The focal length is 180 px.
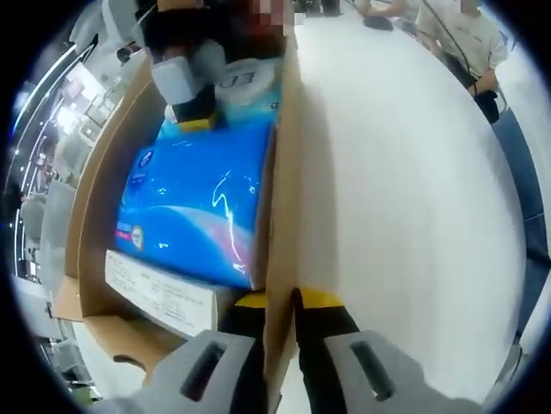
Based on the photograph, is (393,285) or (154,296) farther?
(393,285)

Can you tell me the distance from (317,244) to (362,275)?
0.141 ft

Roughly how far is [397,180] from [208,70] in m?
0.167

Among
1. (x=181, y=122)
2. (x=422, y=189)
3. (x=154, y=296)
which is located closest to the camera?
(x=154, y=296)

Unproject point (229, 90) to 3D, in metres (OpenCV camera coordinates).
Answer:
(-0.041, -0.088, 0.110)

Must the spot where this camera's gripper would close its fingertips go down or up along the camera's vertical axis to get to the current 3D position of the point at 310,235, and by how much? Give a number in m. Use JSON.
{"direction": "up", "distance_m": 0.031}

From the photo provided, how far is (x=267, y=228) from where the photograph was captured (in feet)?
0.327

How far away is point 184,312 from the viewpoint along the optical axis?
0.072m

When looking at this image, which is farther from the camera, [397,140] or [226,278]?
[397,140]

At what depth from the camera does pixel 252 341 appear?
0.185 ft

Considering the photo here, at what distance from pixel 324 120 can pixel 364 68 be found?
0.140 meters

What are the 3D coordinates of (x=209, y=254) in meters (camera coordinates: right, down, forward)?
(-0.038, 0.023, 0.086)

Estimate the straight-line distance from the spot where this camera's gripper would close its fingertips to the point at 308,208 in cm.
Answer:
6.0

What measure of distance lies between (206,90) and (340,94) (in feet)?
0.508

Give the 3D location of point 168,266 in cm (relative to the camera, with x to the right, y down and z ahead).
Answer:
(-6.9, 3.3, 8.9)

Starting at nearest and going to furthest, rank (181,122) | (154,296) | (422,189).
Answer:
(154,296), (181,122), (422,189)

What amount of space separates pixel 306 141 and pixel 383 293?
5.86 inches

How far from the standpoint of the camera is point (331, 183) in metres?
0.147

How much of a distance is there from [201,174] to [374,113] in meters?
0.179

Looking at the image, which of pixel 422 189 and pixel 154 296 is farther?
pixel 422 189

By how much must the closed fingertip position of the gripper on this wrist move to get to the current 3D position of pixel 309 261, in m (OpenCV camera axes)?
(0.021, -0.012, 0.008)

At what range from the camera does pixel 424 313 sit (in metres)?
0.098

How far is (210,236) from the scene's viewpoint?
0.088 m

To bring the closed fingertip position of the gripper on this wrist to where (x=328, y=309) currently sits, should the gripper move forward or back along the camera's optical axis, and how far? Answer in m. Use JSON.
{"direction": "back", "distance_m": 0.045}

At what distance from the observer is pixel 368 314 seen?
0.110m

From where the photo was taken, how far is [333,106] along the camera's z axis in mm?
172

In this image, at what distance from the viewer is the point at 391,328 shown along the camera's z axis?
10.2cm
